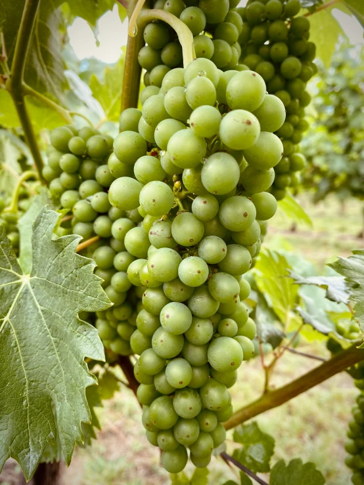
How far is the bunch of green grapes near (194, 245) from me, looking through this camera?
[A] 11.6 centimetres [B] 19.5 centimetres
[B]
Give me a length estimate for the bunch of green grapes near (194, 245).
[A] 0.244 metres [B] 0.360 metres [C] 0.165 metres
[C]
